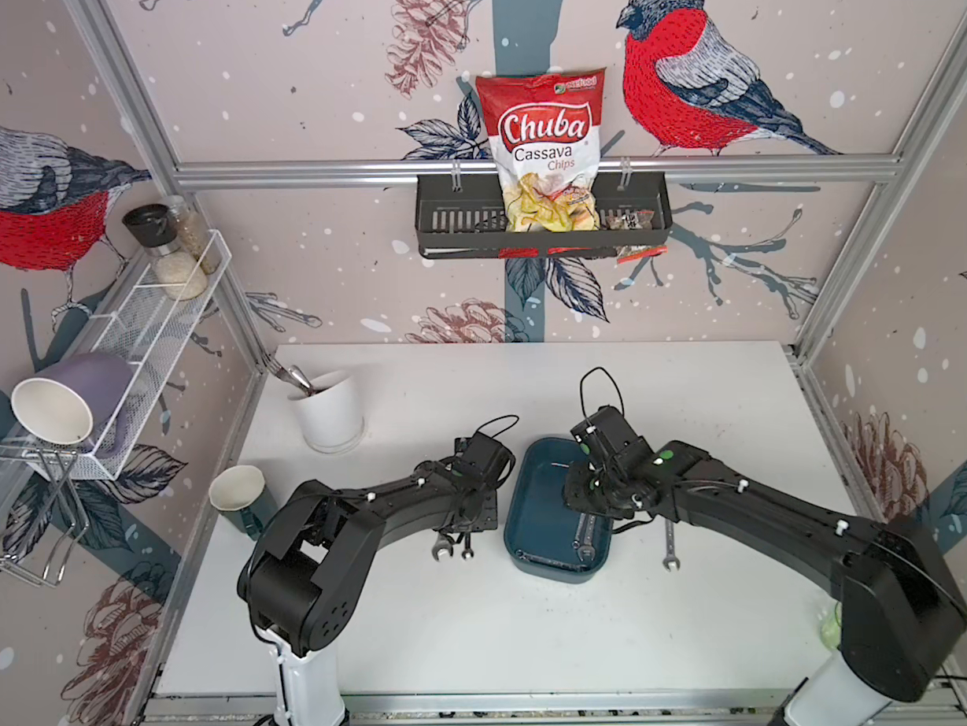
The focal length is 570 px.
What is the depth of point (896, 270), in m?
0.988
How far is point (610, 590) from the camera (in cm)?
90.0
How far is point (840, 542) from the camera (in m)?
0.488
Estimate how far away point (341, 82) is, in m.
0.878
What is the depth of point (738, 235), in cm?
109.6
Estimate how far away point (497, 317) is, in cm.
123.6
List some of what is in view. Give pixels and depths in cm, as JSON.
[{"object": "white lidded spice jar", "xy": [181, 275], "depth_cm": 84.3}, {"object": "black lidded spice jar", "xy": [153, 224], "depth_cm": 79.8}, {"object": "red Chuba cassava chips bag", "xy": [544, 128], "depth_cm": 81.6}]
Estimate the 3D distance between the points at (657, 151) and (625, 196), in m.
0.103
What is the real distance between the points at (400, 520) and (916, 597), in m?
0.474
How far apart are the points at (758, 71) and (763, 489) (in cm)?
67.1
